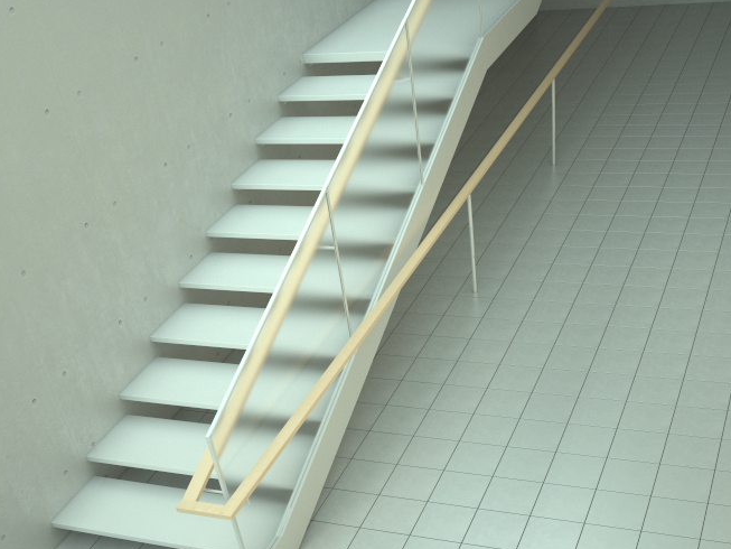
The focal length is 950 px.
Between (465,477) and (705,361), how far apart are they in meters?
2.02

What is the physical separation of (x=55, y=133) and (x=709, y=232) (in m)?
5.31

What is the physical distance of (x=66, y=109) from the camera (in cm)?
607

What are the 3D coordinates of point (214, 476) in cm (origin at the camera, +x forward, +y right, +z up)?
(574, -93, -119)

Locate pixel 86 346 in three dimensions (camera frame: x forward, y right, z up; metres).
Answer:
(6.15, -1.75, -0.45)

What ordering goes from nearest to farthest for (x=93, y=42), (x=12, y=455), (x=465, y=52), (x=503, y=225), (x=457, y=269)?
(x=12, y=455)
(x=93, y=42)
(x=465, y=52)
(x=457, y=269)
(x=503, y=225)

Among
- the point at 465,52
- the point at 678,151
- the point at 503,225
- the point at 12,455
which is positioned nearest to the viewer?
the point at 12,455

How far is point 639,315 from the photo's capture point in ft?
24.2

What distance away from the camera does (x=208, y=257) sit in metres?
7.41

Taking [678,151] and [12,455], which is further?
[678,151]

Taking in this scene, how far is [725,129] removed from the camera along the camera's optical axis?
10479mm

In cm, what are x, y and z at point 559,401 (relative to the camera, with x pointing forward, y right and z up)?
(650, 132, -83)

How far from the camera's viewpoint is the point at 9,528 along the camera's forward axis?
5.45 m

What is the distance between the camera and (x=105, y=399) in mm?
6308

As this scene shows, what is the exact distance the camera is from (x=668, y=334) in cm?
708

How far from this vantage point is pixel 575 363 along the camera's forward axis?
22.6 feet

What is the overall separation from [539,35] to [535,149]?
168 inches

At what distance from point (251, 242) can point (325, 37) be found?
2127 millimetres

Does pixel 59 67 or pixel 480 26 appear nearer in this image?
pixel 59 67

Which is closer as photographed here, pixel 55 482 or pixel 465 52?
pixel 55 482

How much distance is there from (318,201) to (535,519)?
85.6 inches

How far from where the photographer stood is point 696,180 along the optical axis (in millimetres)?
9446

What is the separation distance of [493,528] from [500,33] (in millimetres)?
4604
